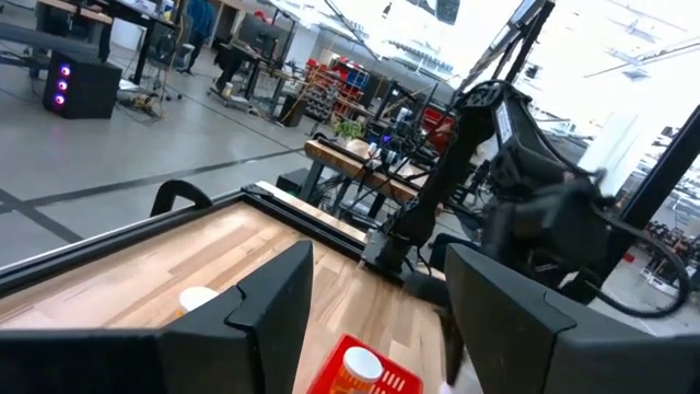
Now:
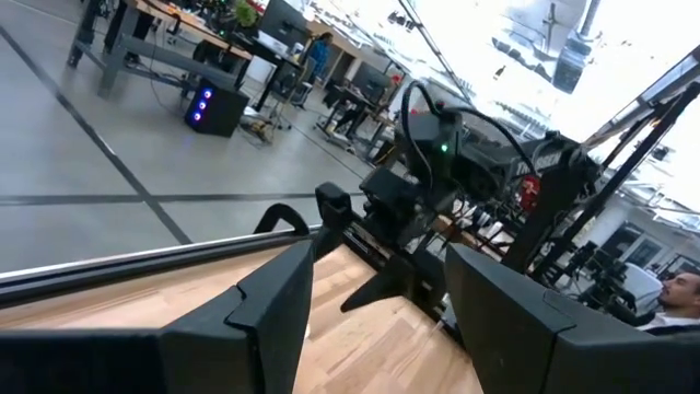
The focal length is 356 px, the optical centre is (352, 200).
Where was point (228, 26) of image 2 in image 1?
out of view
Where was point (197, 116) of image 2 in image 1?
[59, 99]
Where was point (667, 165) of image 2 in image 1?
[538, 82]
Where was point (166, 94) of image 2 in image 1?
[8, 77]
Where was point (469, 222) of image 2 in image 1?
[379, 162]
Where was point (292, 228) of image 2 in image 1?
[192, 203]
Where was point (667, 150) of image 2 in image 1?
[537, 68]
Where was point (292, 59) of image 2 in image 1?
[163, 18]
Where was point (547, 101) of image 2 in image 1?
[434, 34]
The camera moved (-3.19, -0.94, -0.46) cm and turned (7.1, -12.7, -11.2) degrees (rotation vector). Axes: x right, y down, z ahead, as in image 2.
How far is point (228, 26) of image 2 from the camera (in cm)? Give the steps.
In image 1: out of view, so can't triangulate
Depth by eye ≈ 346.1 cm
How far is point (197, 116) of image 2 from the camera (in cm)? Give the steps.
In image 1: (59, 99)
Lens distortion: small
Corrected for the turn = (59, 99) rotated by (-7.1, 12.7, 11.2) degrees = (195, 116)
Disparity in x = 195 - 197 = -2 px, too small to triangulate
Depth by eye ≈ 355.5 cm
